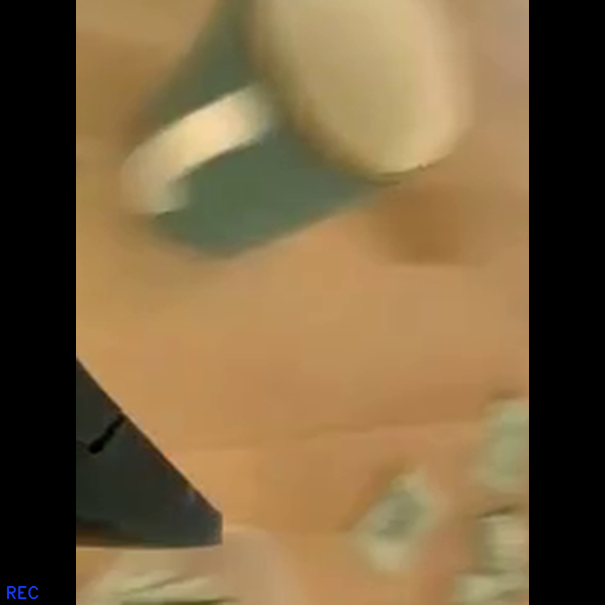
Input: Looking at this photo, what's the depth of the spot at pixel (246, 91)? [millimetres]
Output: 294 mm
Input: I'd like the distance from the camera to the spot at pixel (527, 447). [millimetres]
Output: 498 mm
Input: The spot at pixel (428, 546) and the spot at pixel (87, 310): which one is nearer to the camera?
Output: The spot at pixel (87, 310)
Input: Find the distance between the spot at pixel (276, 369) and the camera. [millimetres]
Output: 398 mm
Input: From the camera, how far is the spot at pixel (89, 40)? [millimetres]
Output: 386 mm
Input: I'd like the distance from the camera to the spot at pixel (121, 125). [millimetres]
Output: 384 mm
